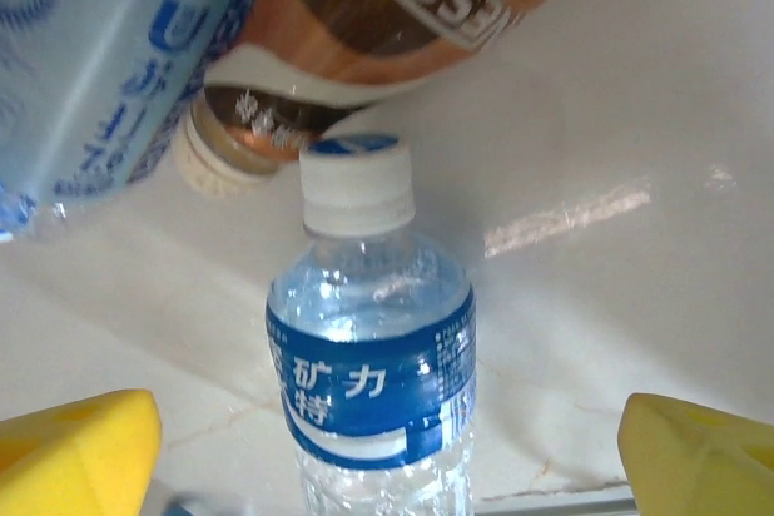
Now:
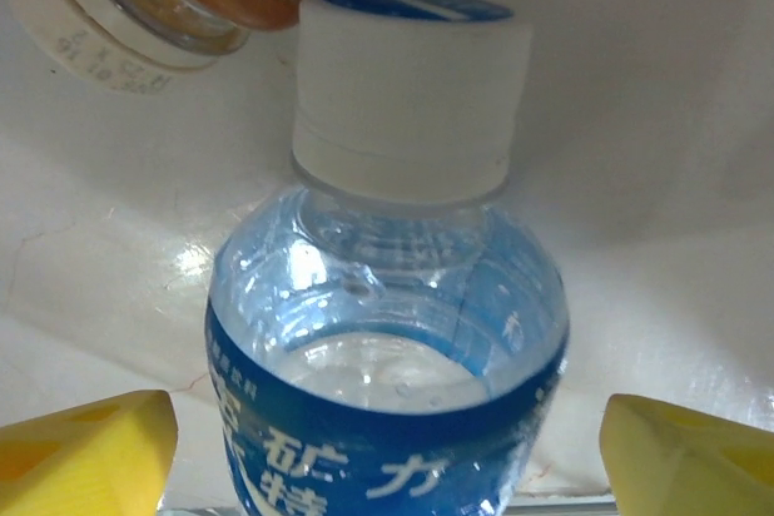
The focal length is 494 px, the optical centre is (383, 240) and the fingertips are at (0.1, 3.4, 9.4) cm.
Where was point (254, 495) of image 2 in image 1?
[294, 415]
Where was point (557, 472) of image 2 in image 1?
[556, 467]
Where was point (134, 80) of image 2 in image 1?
[230, 194]
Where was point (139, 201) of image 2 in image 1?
[232, 265]
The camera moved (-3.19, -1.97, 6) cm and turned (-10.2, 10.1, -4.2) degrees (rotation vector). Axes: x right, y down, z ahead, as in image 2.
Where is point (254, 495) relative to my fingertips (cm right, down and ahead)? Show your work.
In image 1: (294, 415)
Lens distortion: small
With the camera's turn undone = (294, 415) rotated by (10.2, -10.1, 4.2) degrees = (197, 317)
Shift in y = 317 - 495 = -178 px
Pixels from centre = 317 - 240 = 77 px
Depth = (focal length * move down - pixels from centre * move ahead) / shift = (494 * (-1.97) - 77 * 6) / (-178) = (-973.18 - 462) / (-178) = -1435.18 / (-178) = 8.1 cm
Right of the camera = (x - centre x) * depth / focal length = (254 - 383) * 8.1 / 494 = -2.1 cm
Down from the camera = (y - centre y) * depth / focal length = (495 - 240) * 8.1 / 494 = 4.2 cm
From the fingertips = (right, down, depth) - fingertips = (-2.1, 4.2, 8.1) - (0.1, 3.4, 9.4) = (-2.2, 0.8, -1.3) cm
Between the fingers? maybe
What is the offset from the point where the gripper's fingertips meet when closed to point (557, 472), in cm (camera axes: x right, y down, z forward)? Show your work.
In image 1: (556, 467)
Lens distortion: small
With the camera's turn undone = (556, 467) rotated by (10.2, -10.1, 4.2) degrees = (443, 368)
Shift in x = 443 - 557 = -114 px
Pixels from centre = 443 - 383 = 60 px
Depth = (focal length * move right - pixels from centre * move ahead) / shift = (494 * (-3.19) - 60 * 6) / (-114) = (-1575.86 - 360) / (-114) = -1935.86 / (-114) = 17.0 cm
Right of the camera ~ 6.1 cm
Down from the camera ~ 8.1 cm
From the fingertips = (right, down, depth) - fingertips = (6.1, 8.1, 17.0) - (0.1, 3.4, 9.4) = (6.0, 4.7, 7.6) cm
Between the fingers? no
